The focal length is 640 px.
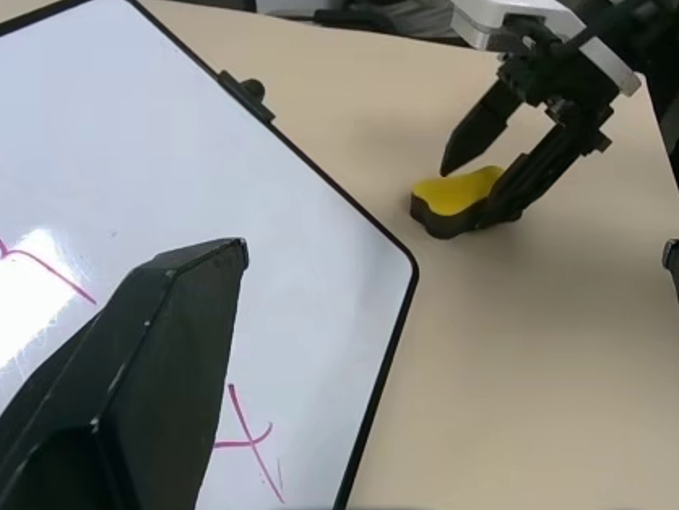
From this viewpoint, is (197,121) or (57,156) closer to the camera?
(57,156)

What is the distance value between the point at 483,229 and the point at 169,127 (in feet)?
0.636

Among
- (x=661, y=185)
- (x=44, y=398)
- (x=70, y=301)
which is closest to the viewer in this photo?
(x=44, y=398)

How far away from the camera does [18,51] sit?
241 mm

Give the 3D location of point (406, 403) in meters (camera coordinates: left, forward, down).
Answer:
(-0.029, 0.273, 0.063)

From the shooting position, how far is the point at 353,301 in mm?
290

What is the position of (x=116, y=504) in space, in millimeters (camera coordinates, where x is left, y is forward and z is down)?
(22, 68, 25)

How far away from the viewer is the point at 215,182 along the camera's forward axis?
27.3cm

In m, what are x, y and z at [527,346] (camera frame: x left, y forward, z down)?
(-0.090, 0.301, 0.044)

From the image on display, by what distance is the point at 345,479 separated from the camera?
235 millimetres

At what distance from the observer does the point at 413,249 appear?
14.18 inches

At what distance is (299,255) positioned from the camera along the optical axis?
283 millimetres

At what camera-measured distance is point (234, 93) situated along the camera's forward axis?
1.022ft

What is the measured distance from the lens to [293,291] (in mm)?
269

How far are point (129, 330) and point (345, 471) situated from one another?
0.598 ft

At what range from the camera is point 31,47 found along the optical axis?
0.807 ft

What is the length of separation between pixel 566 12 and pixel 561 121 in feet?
0.190

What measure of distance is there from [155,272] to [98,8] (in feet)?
0.801

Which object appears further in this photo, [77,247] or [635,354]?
[635,354]

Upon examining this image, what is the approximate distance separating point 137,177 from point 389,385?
0.135m

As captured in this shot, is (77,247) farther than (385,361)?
No

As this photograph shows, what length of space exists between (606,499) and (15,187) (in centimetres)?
23.7

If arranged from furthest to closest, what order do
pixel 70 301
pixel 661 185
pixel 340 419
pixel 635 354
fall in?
pixel 661 185 > pixel 635 354 > pixel 340 419 > pixel 70 301
